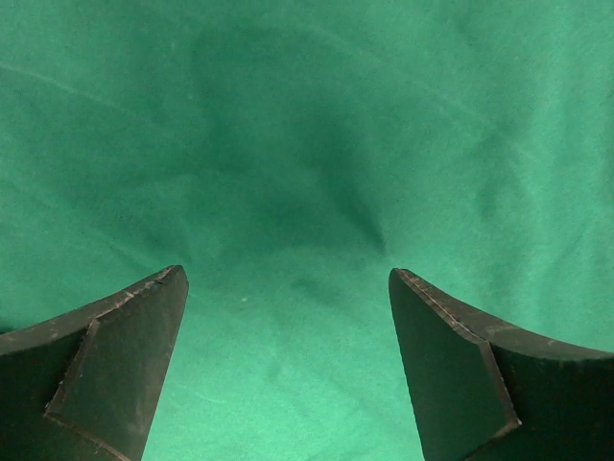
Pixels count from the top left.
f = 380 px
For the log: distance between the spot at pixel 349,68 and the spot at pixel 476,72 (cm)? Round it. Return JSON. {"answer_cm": 4}
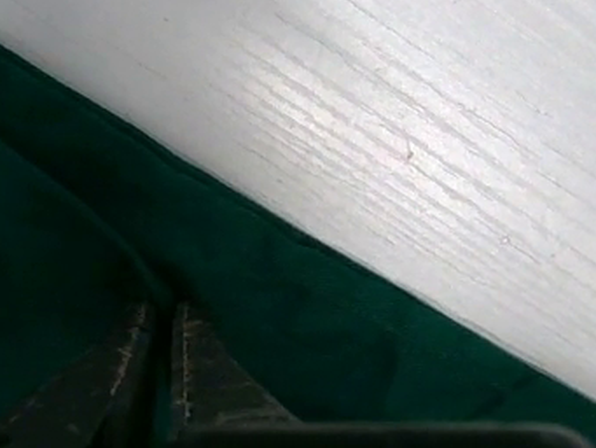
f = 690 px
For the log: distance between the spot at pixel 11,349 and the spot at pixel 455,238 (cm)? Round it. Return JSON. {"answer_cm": 10}
